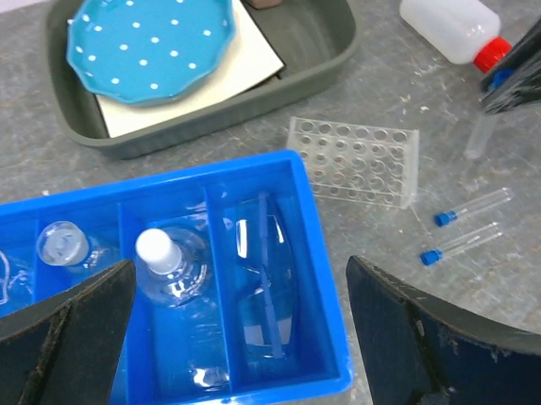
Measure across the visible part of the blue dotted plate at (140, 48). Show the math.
Actual size ≈ 18.6 cm
Edge pixels: (67, 49), (226, 49)
Apparent size = 226 - 67 = 159 px
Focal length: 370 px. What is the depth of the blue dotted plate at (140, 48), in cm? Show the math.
Depth = focal length × actual size / apparent size = 370 × 18.6 / 159 = 43.3 cm
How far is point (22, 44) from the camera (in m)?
0.524
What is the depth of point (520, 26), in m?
0.452
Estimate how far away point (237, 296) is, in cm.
36.3
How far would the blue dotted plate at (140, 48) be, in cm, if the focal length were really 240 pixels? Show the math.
Depth = focal length × actual size / apparent size = 240 × 18.6 / 159 = 28.1 cm
